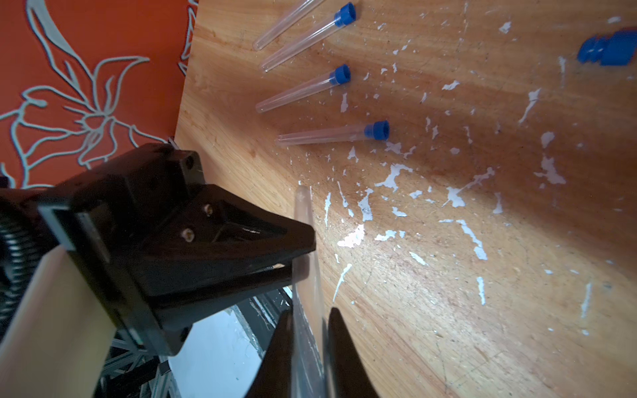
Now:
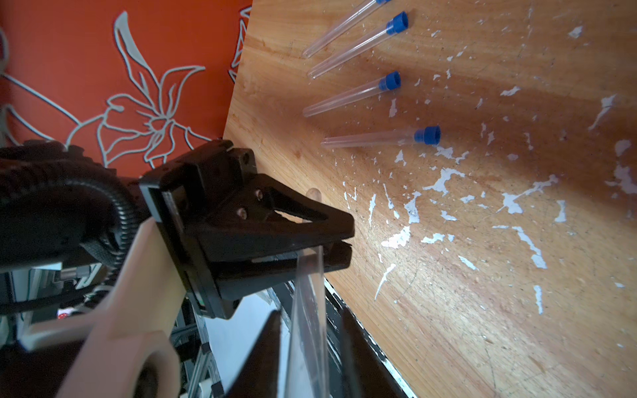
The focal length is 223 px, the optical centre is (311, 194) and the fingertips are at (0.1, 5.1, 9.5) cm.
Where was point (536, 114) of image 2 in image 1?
[474, 108]
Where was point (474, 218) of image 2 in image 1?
[422, 213]
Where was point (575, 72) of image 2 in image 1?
[506, 66]
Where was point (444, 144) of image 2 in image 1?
[392, 140]
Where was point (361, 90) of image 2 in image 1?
[313, 84]
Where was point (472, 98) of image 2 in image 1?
[417, 92]
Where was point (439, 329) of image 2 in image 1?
[394, 327]
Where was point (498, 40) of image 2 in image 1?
[438, 34]
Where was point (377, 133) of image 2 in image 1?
[330, 129]
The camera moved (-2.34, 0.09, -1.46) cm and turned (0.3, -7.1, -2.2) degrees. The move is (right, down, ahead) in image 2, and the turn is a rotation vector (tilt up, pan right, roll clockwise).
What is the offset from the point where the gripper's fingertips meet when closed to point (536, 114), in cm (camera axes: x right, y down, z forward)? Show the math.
In image 1: (474, 108)
Lens distortion: small
Without the rotation = (474, 108) rotated by (-0.3, 7.1, 2.2) degrees = (524, 108)
Parallax in x = 524 - 536 = -12 px
Pixels from centre = 524 - 311 = 213 px
Depth = (focal length · move right - pixels from centre · move ahead) / parallax = (223 · (-2.34) - 213 · (-1.46)) / (-12) = (-521.82 - (-310.98)) / (-12) = -210.84 / (-12) = 17.6 cm
Right of the camera ≈ 17.8 cm
Down from the camera ≈ -5.8 cm
Offset = (right, down, depth) - fingertips = (17.8, -5.8, 17.6) - (0.1, 5.1, 9.5) = (17.7, -10.9, 8.1) cm
Is that point where the fingertips would close? no
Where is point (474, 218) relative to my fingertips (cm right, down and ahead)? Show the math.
In image 1: (422, 213)
Lens distortion: small
Without the rotation = (422, 213) rotated by (-0.3, 7.1, 2.2) degrees = (458, 221)
Parallax in x = 458 - 474 = -16 px
Pixels from centre = 458 - 311 = 147 px
Depth = (focal length · move right - pixels from centre · move ahead) / parallax = (223 · (-2.34) - 147 · (-1.46)) / (-16) = (-521.82 - (-214.62)) / (-16) = -307.2 / (-16) = 19.2 cm
Right of the camera ≈ 14.1 cm
Down from the camera ≈ 1.9 cm
Offset = (right, down, depth) - fingertips = (14.1, 1.9, 19.2) - (0.1, 5.1, 9.5) = (14.0, -3.2, 9.7) cm
Is that point where the fingertips would close? no
